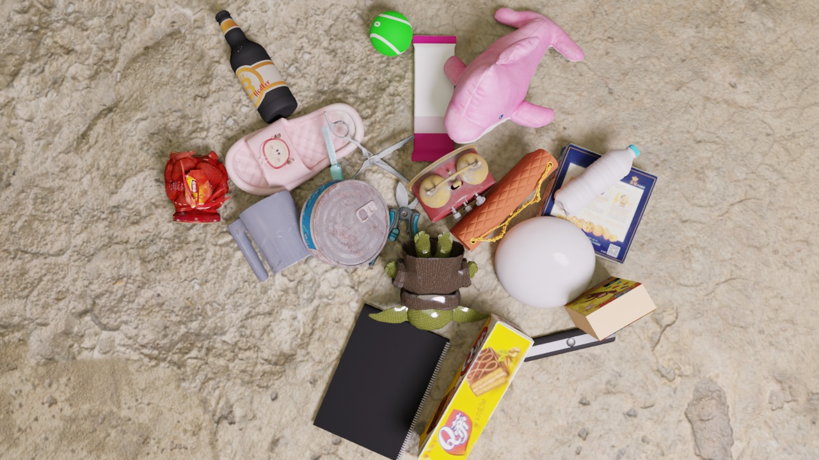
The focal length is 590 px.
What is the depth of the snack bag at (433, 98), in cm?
91.7
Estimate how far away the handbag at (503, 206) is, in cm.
86.8
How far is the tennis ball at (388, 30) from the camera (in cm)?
89.4
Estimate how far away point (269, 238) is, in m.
0.86
